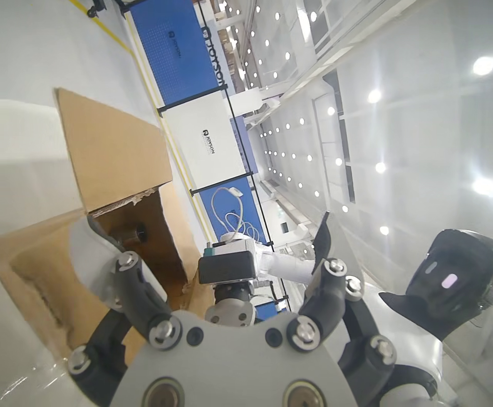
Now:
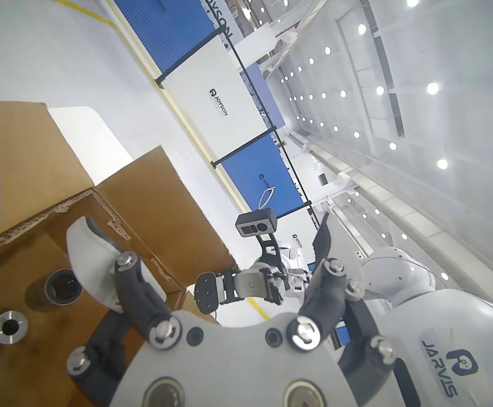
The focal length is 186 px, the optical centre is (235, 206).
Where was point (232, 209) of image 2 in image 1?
[201, 237]
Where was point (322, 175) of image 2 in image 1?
[284, 223]
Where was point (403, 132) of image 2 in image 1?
[353, 199]
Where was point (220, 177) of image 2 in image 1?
[195, 205]
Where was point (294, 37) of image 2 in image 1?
[276, 104]
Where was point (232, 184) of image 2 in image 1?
[205, 213]
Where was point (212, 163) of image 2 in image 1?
[191, 191]
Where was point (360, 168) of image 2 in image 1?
[316, 221]
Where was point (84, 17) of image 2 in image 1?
[111, 41]
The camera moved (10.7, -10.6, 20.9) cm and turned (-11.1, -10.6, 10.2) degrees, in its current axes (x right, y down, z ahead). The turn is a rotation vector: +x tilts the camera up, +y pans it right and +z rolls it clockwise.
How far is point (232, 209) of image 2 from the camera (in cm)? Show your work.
Match in image 1: (201, 237)
Lens distortion: small
With the camera's turn undone = (201, 237) rotated by (11.1, 10.6, -10.2) degrees = (239, 203)
Shift in x = 239 - 232 = 7 px, too small to triangulate
Depth by eye ≈ 317.4 cm
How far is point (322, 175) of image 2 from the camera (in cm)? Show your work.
Match in image 1: (284, 223)
Lens distortion: small
With the camera's turn undone = (284, 223) rotated by (11.1, 10.6, -10.2) degrees = (323, 174)
Shift in x = 323 - 322 = 1 px, too small to triangulate
Depth by eye ≈ 629.5 cm
